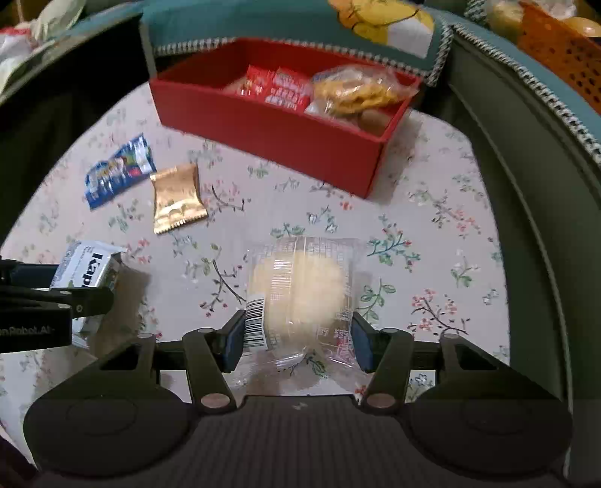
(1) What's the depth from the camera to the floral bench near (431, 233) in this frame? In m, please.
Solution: Roughly 0.242m
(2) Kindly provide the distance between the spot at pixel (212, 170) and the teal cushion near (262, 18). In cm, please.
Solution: Roughly 44.4cm
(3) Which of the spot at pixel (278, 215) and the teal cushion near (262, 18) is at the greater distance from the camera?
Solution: The teal cushion near (262, 18)
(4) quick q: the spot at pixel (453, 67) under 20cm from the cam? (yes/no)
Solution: No
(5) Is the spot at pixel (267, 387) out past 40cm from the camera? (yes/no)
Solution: No
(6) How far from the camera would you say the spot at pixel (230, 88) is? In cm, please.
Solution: Roughly 36.5cm
